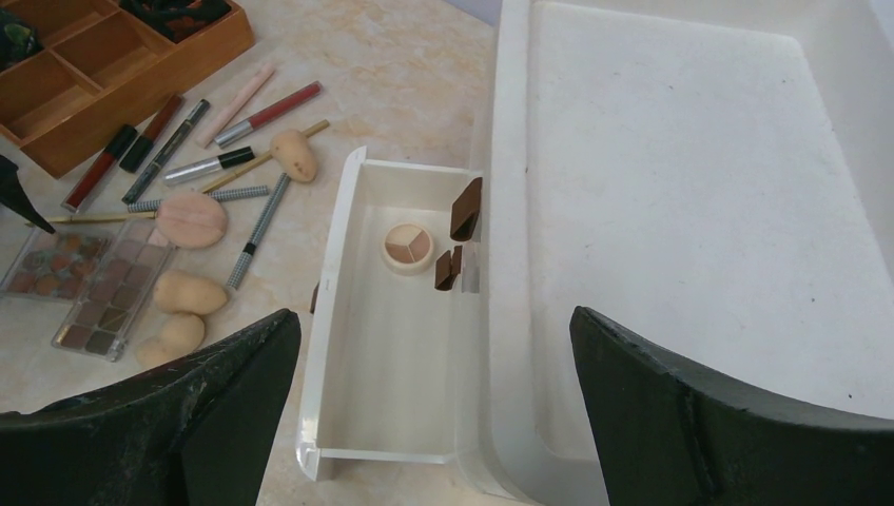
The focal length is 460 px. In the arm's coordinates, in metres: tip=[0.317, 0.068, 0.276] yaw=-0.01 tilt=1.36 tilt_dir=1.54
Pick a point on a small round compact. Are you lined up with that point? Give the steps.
Small round compact: pixel (408, 245)
Where the gripper would land if lowered vertically: (404, 428)
Gap right in the image ≈ -0.005 m
Gap up in the image ≈ 0.159 m
Image right, in the arm's axes = (cos(yaw), sin(yaw)) = (cos(-0.01), sin(-0.01)) = (1.000, -0.010)
Image up, in the arm's axes = (-sin(yaw), cos(yaw)) = (0.010, 1.000)
Move = gap right × image right + gap up × image up = -0.005 × (1.000, -0.010) + 0.159 × (0.010, 1.000) = (-0.003, 0.159) m
Target = tip + move = (0.317, 0.068) + (-0.003, 0.159) = (0.314, 0.227) m
Length of the move = √((-0.003)² + 0.159²) = 0.159 m
Lined up (within 0.02 m)? 0.159 ≥ 0.02, so no
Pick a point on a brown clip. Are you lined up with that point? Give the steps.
Brown clip: pixel (467, 206)
Where the gripper would land if lowered vertically: (404, 428)
Gap right in the image ≈ 0.020 m
Gap up in the image ≈ 0.083 m
Image right, in the arm's axes = (cos(yaw), sin(yaw)) = (cos(-0.01), sin(-0.01)) = (1.000, -0.010)
Image up, in the arm's axes = (-sin(yaw), cos(yaw)) = (0.010, 1.000)
Move = gap right × image right + gap up × image up = 0.020 × (1.000, -0.010) + 0.083 × (0.010, 1.000) = (0.021, 0.083) m
Target = tip + move = (0.317, 0.068) + (0.021, 0.083) = (0.338, 0.151) m
Length of the move = √(0.021² + 0.083²) = 0.086 m
Lined up (within 0.02 m)? 0.086 ≥ 0.02, so no
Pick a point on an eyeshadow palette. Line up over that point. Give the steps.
Eyeshadow palette: pixel (94, 329)
Where the gripper would land if lowered vertically: (404, 428)
Gap right in the image ≈ -0.269 m
Gap up in the image ≈ 0.074 m
Image right, in the arm's axes = (cos(yaw), sin(yaw)) = (cos(-0.01), sin(-0.01)) = (1.000, -0.010)
Image up, in the arm's axes = (-sin(yaw), cos(yaw)) = (0.010, 1.000)
Move = gap right × image right + gap up × image up = -0.269 × (1.000, -0.010) + 0.074 × (0.010, 1.000) = (-0.268, 0.077) m
Target = tip + move = (0.317, 0.068) + (-0.268, 0.077) = (0.049, 0.145) m
Length of the move = √((-0.268)² + 0.077²) = 0.279 m
Lined up already (within 0.02 m)? 0.279 ≥ 0.02, so no
